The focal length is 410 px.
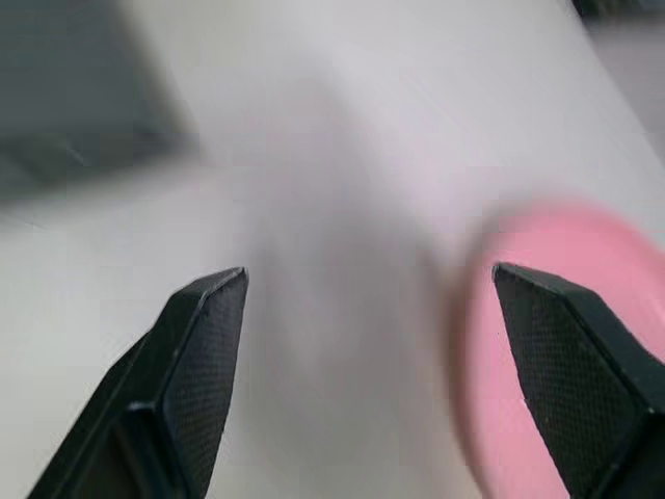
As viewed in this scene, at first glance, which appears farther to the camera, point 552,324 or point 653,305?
point 653,305

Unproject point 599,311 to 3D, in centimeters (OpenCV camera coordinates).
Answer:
(4.6, 1.1, 6.9)

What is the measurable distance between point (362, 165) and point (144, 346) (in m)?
0.158

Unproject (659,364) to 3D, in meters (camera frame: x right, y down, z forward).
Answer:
(0.049, 0.017, 0.060)

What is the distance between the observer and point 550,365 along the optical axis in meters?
0.075

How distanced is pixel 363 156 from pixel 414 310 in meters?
0.080

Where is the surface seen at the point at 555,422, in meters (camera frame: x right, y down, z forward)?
(0.042, 0.032, 0.074)

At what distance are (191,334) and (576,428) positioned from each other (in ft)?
0.216

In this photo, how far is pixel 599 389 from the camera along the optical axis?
62 mm

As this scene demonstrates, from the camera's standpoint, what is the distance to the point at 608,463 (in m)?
0.061

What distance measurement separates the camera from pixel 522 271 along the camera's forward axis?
0.092m

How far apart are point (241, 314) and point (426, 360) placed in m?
0.103

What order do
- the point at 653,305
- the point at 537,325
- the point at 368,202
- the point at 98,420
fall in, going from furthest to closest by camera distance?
the point at 653,305, the point at 368,202, the point at 537,325, the point at 98,420

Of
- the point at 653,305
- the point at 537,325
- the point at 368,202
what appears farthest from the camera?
the point at 653,305

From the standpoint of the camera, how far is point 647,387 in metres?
0.057

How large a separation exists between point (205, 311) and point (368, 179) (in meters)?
0.145

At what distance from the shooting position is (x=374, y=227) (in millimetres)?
194

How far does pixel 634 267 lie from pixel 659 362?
0.839 ft

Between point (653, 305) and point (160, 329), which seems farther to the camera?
point (653, 305)

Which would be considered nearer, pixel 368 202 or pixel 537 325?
pixel 537 325

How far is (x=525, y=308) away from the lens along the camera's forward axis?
0.281 feet

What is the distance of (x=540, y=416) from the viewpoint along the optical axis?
79mm

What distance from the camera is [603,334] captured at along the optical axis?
2.54 inches
